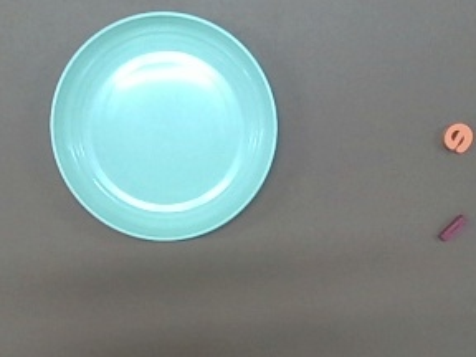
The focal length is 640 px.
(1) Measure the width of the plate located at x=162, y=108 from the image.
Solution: It's about 19.8 cm across.
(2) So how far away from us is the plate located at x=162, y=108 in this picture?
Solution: That's 57.2 cm.
